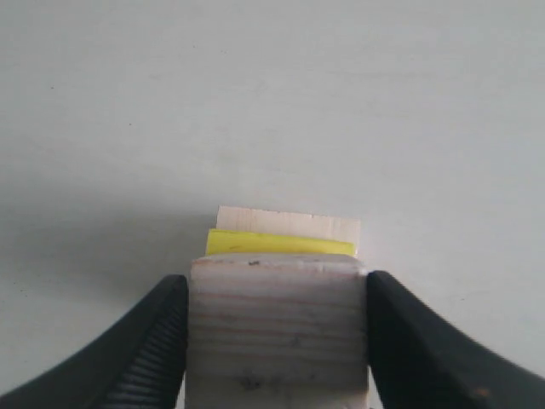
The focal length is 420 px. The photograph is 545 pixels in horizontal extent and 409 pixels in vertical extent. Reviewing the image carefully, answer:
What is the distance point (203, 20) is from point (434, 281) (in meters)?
0.264

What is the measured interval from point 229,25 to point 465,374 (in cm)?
31.8

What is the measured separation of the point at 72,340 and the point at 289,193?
0.641 feet

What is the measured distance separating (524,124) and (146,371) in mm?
313

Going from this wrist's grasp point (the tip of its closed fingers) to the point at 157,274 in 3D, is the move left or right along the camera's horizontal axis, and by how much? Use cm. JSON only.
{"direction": "left", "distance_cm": 8.6}

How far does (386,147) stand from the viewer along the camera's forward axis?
309mm

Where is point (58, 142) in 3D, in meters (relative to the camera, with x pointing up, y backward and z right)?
(0.036, -0.339, -0.170)

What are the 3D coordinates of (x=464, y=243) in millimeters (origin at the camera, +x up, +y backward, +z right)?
(-39, -294, 135)

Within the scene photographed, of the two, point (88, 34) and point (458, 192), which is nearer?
point (458, 192)

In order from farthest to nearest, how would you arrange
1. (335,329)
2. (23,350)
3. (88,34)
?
(88,34), (23,350), (335,329)

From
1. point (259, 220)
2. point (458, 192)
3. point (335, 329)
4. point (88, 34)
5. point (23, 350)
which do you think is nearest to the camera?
point (335, 329)

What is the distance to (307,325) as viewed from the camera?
0.107m

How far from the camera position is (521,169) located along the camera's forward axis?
29.7 centimetres

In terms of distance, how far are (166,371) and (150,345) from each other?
14 mm

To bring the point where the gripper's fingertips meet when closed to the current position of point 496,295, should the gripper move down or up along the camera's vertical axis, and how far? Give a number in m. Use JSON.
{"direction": "down", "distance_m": 0.039}

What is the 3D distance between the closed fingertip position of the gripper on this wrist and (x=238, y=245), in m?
0.057

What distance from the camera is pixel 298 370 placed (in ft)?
0.349

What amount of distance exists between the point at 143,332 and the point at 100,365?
0.012 meters

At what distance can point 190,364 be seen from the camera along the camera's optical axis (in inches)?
2.92

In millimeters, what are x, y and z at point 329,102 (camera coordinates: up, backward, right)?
(64, -318, 45)

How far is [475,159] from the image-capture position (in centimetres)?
30.1

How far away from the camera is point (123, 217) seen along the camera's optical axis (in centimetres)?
32.5

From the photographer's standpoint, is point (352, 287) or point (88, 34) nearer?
point (352, 287)

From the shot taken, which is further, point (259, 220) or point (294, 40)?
point (294, 40)

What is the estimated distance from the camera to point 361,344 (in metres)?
0.080

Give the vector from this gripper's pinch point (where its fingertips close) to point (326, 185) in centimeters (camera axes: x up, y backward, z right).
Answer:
(3.6, -19.0, 4.0)

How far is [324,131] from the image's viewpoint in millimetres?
315
